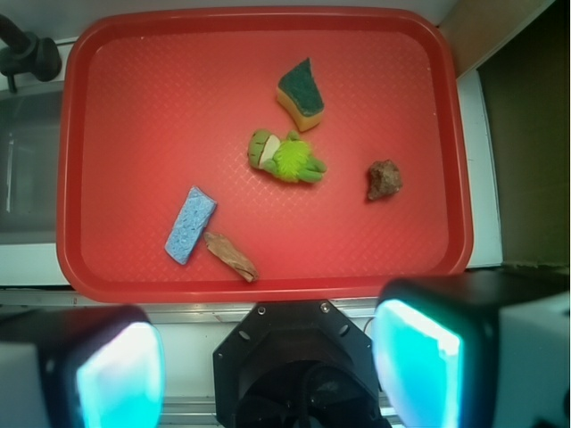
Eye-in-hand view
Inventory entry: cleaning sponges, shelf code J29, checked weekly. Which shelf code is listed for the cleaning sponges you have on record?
J29
In three-dimensional space, how far apart are the spot at (242, 183) and the red tray at (80, 161)?
~0.171 metres
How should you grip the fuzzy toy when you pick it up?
Gently, around its soft body.
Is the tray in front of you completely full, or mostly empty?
Mostly empty.
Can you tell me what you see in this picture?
I see a red tray seen from above with a few small items scattered on it, including a green toy, sponge pieces and two brown lumps, with my gripper at the bottom edge.
